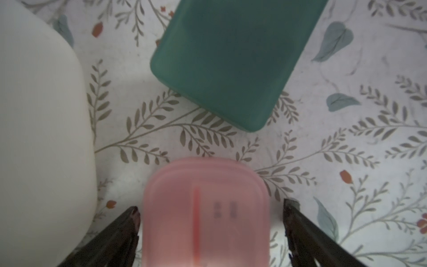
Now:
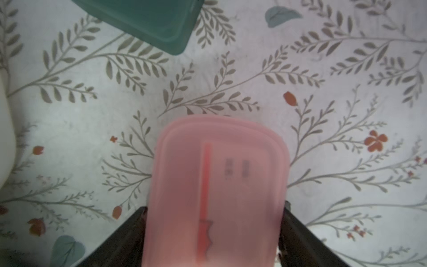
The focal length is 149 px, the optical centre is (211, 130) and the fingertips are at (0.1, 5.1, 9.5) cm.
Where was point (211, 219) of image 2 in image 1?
out of view
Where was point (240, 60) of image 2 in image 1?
[301, 138]
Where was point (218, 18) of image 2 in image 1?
[284, 100]
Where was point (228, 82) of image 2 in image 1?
[289, 157]
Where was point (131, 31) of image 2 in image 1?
[208, 108]
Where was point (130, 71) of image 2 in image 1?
[201, 141]
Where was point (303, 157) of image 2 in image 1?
[356, 232]
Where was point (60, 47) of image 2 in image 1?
[142, 115]
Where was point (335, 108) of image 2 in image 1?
[388, 189]
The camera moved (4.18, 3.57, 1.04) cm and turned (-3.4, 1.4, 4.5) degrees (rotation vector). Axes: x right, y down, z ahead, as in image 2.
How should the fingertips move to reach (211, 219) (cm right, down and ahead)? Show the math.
Same point in image 1: out of view, so can't triangulate
Depth by eye ≈ 7.9 cm
Right of the camera ≈ 0.0 cm
Down from the camera ≈ 4.4 cm
From the fingertips = (right, down, depth) - fingertips = (0.0, 4.4, 7.9) - (0.1, 5.1, 9.5) = (-0.1, -0.7, -1.6) cm
Between the fingers? maybe
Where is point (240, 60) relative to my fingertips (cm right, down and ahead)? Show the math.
Same point in image 1: (301, 138)
Lens distortion: small, but non-square pixels can throw off triangulation
Depth by eye ≈ 9.5 cm
Right of the camera ≈ 1.8 cm
Down from the camera ≈ -4.2 cm
From the fingertips = (right, down, depth) - fingertips = (1.8, -4.2, 9.5) - (0.1, 5.1, 9.5) = (1.7, -9.3, 0.0) cm
Between the fingers? no
